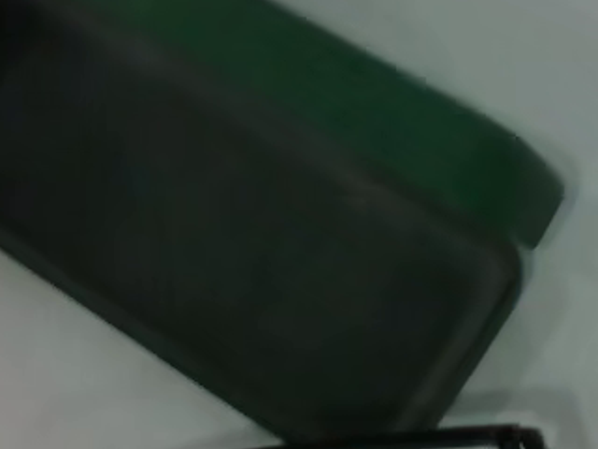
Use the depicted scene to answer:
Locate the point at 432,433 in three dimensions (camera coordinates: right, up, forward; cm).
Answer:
(3.2, -5.0, 26.7)

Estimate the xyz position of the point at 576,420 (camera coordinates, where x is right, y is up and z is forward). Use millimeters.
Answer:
(66, -46, 262)

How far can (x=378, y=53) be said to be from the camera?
0.306 meters

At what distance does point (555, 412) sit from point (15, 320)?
14.2 centimetres

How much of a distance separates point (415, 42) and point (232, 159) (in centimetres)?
5.9

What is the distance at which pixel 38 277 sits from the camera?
30.6 centimetres

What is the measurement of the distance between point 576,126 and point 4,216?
0.152m

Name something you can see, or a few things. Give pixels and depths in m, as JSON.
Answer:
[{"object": "open case", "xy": [199, 232], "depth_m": 0.293}]

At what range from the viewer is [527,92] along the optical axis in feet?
0.966

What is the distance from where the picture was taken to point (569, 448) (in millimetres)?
261

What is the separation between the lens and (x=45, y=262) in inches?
11.84

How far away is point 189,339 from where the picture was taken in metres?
0.284

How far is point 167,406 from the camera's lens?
28.6 centimetres

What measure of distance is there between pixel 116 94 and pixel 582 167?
12.5 cm

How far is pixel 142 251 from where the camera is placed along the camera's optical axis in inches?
11.61
